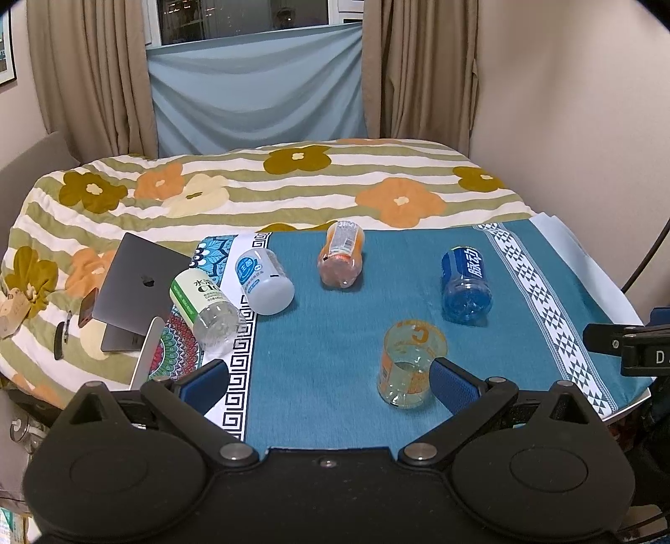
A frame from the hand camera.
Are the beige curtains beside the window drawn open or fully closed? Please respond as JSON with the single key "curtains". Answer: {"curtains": "open"}
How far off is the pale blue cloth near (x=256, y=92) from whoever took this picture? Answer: It's roughly 1.339 m from the lens.
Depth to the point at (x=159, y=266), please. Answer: It's roughly 0.696 m from the lens.
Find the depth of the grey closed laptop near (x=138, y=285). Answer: Maybe 0.625 m.
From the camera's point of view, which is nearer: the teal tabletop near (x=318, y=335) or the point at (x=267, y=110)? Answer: The teal tabletop near (x=318, y=335) is in front.
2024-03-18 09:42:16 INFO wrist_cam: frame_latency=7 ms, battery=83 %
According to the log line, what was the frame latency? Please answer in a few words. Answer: 7 ms
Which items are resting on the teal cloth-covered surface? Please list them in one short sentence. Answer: Several plastic bottles or containers and a clear cup with orange printing are resting on the surface.
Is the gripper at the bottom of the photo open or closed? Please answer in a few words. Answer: The gripper is open.
